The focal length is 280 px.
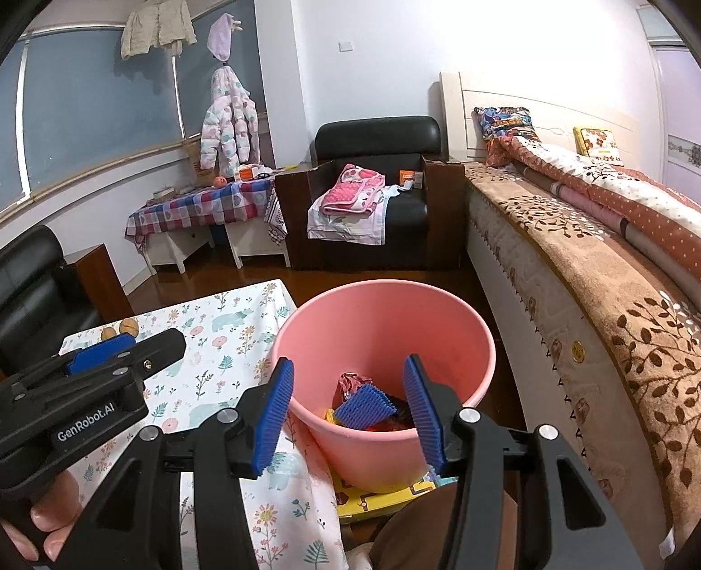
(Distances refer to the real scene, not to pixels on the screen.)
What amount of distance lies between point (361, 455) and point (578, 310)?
44.3 cm

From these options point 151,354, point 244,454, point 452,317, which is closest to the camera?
point 244,454

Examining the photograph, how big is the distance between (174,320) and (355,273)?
3.633 feet

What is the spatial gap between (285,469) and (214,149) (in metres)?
1.773

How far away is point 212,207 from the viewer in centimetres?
142.7

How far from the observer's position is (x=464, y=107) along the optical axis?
139.3 centimetres

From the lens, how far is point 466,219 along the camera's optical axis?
126.0 centimetres

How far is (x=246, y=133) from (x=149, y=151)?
36.61 inches

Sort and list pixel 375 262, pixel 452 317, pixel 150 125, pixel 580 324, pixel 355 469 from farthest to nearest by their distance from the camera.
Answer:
pixel 150 125 > pixel 375 262 > pixel 580 324 > pixel 452 317 > pixel 355 469

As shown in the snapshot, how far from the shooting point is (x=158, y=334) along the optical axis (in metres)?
0.128

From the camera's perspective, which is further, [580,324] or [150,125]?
[150,125]

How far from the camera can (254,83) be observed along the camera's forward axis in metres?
1.650

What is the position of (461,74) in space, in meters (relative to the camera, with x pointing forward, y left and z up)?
(1.294, -0.708, 1.339)

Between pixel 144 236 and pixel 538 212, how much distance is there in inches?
90.77

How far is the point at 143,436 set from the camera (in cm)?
5.7

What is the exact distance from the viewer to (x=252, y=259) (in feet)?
5.823

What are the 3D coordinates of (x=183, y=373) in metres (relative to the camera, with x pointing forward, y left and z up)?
(0.300, 0.215, -0.113)

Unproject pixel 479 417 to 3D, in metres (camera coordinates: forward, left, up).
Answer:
(0.072, -0.039, -0.040)

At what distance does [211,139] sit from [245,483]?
1.783 metres

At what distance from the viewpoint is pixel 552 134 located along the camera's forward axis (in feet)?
4.251

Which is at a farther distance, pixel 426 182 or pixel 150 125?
pixel 150 125

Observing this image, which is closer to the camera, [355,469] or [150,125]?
[355,469]

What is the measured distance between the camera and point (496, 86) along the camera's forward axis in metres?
1.263
